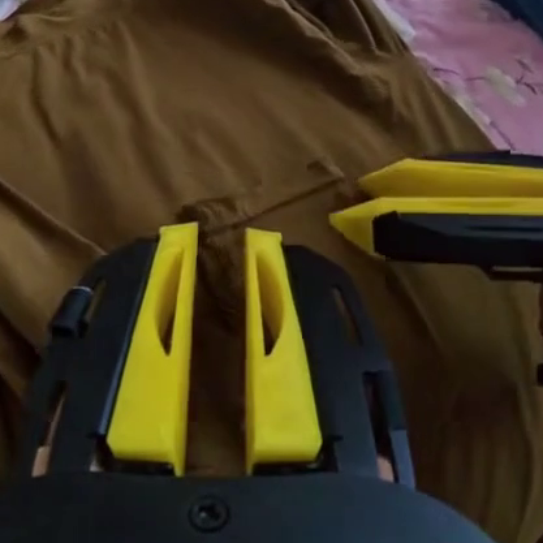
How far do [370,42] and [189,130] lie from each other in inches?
7.52

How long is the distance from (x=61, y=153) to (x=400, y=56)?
0.303 metres

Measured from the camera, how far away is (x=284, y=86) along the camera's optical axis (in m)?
0.268

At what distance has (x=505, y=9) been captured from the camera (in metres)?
0.437

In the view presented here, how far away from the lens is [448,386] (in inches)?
8.78

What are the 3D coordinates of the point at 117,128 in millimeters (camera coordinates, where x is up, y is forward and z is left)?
(99, 228, 107)

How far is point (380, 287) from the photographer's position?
9.20 inches

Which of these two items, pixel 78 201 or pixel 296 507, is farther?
pixel 78 201

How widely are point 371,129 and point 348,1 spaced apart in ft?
0.457

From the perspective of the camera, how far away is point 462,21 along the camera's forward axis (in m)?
0.377

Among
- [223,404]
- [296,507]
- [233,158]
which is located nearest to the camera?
[296,507]

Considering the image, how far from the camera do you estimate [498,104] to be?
324mm

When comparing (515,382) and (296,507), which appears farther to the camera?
(515,382)

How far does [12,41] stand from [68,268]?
0.224 m

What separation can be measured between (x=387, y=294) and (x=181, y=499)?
20.3cm

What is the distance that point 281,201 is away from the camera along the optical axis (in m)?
0.238

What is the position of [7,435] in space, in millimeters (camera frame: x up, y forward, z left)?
(-93, 154, 137)

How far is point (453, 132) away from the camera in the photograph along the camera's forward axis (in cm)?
28.5

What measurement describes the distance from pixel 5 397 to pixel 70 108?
200 millimetres

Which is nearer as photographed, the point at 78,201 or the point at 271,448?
the point at 271,448

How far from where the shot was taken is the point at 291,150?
9.93 inches

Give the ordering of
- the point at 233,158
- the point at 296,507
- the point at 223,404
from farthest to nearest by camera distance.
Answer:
1. the point at 233,158
2. the point at 223,404
3. the point at 296,507

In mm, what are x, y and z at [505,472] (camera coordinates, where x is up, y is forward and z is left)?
(-145, 214, -169)
